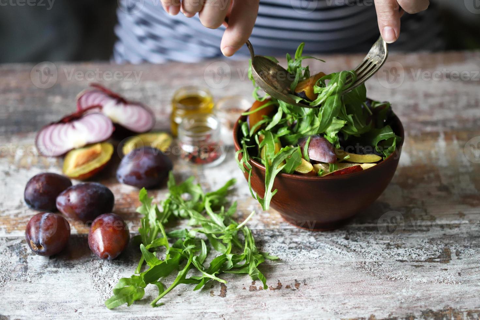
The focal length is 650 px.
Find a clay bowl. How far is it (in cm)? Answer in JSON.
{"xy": [325, 190], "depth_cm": 52.7}
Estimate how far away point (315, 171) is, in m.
0.536
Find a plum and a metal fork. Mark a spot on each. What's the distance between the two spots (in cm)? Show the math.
Plum: pixel (85, 201), depth ≈ 58.9 cm
Metal fork: pixel (369, 65), depth ≈ 54.6 cm
Offset in the image plane ≈ 27.3 cm
Depth offset = 58.9 - 54.6 = 4.3 cm
Total distance = √(offset in the image plane² + depth offset²) = √(27.3² + 4.3²) = 27.6 cm
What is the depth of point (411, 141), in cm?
69.3
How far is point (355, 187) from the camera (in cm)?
53.0
